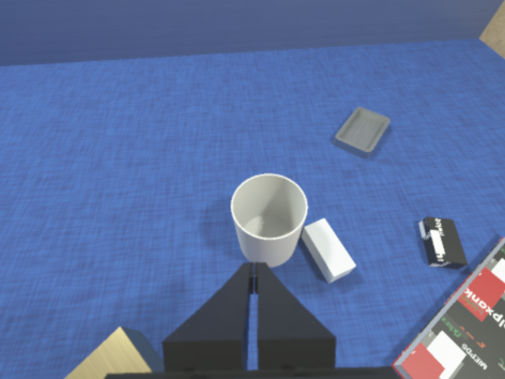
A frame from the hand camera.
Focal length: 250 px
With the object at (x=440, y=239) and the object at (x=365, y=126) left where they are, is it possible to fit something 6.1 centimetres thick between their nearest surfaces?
yes
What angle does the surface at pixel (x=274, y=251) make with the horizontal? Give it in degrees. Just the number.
89
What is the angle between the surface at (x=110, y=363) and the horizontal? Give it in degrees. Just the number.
0
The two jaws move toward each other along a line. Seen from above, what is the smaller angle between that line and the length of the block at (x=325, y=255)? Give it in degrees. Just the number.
67
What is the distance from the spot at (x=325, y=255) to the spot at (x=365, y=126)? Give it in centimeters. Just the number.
28.3
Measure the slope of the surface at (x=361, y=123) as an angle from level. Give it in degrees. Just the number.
0
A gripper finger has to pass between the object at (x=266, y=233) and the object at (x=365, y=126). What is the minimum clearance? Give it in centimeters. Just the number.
17.8
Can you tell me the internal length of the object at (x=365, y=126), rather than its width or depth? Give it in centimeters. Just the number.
9.5
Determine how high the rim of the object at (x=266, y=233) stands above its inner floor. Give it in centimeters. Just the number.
9.3
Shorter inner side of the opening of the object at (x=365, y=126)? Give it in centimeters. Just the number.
5.4
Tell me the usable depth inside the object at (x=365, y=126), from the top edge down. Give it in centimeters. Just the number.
1.1
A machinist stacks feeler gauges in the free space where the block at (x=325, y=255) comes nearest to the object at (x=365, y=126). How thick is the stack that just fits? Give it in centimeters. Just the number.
16.0
